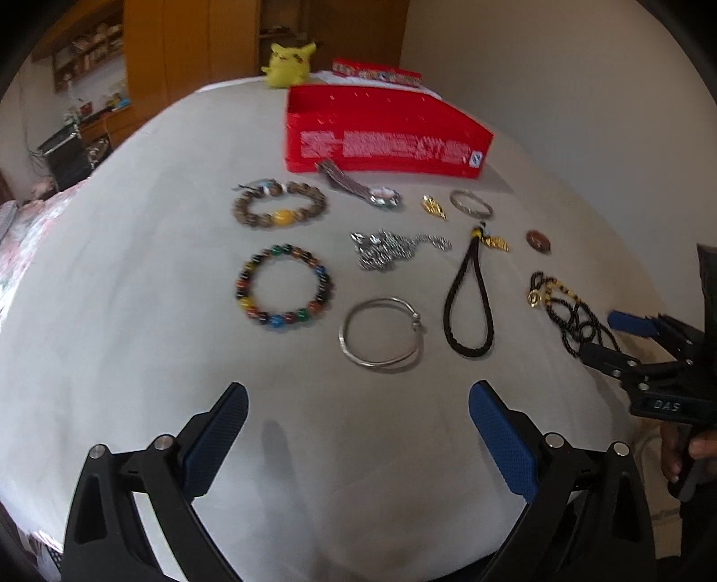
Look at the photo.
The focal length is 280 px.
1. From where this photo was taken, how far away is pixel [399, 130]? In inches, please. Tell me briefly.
The z-distance from the camera to pixel [399, 130] is 9.8 in.
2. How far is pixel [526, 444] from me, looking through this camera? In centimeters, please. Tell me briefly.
From the viewpoint of this photo, pixel [526, 444] is 6.4 cm away.
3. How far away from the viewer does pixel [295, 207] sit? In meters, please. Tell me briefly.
In camera coordinates, pixel [295, 207] has a depth of 0.227 m.
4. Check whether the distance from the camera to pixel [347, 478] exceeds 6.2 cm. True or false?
True
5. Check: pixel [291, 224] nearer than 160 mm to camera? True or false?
False
